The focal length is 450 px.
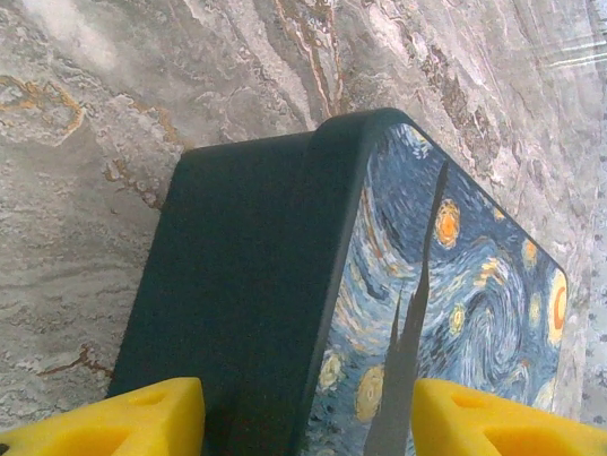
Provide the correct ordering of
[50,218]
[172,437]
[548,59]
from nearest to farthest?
[172,437]
[50,218]
[548,59]

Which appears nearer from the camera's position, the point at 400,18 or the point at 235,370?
the point at 235,370

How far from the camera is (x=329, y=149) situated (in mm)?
92

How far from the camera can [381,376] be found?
0.096 metres

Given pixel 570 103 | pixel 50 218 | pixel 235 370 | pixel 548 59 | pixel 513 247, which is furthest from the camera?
pixel 570 103

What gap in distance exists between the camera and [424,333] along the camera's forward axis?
0.108 meters

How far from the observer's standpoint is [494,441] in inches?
2.67

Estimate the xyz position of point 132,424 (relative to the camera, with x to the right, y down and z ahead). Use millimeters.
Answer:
(-27, 31, 69)

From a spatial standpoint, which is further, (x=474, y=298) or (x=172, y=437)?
(x=474, y=298)

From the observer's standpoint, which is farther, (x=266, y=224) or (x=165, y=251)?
(x=165, y=251)

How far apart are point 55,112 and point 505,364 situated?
0.159 m

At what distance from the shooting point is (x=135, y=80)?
0.130m

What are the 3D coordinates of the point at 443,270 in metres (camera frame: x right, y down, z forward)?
(0.036, 0.011, 0.113)

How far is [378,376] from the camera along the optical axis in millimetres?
95

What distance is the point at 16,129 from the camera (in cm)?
10.9

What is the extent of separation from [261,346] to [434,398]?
0.113 ft

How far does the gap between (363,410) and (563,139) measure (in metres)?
0.476

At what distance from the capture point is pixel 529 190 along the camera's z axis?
0.392 m

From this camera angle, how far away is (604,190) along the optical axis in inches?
25.60

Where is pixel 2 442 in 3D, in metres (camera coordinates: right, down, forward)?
(-0.044, 0.032, 0.064)

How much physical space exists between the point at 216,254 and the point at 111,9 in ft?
0.251

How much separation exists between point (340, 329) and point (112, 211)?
0.079m

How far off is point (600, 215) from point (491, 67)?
460 millimetres
